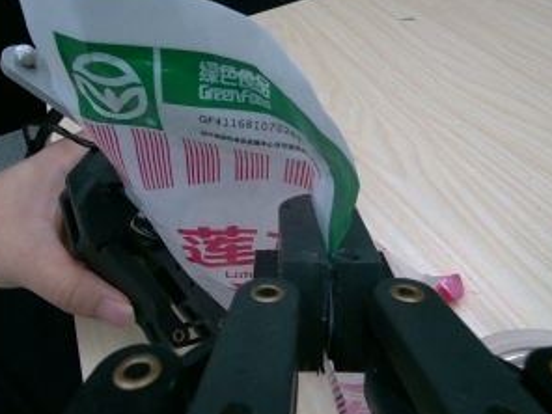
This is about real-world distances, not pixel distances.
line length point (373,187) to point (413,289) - 21.9 centimetres
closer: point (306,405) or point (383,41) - Point (306,405)
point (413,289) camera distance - 7.3 centimetres
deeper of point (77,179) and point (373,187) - Point (373,187)
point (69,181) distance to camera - 17.1 centimetres
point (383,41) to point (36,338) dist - 40.7 centimetres
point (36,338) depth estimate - 31.0 centimetres
